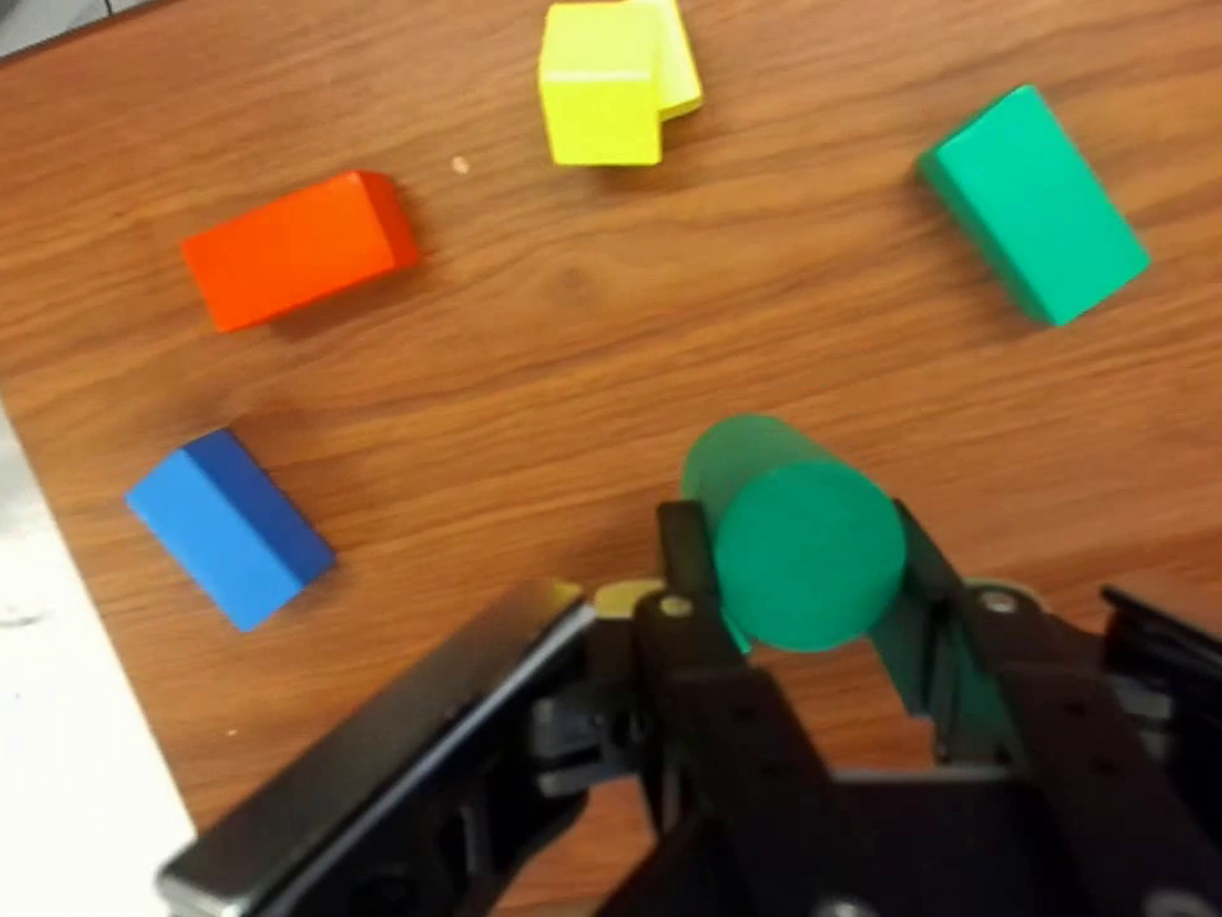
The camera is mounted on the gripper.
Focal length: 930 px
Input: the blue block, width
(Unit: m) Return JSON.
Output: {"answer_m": 0.038}
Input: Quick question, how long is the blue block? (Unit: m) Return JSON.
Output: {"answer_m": 0.058}
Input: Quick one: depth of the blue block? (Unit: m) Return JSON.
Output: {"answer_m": 0.293}
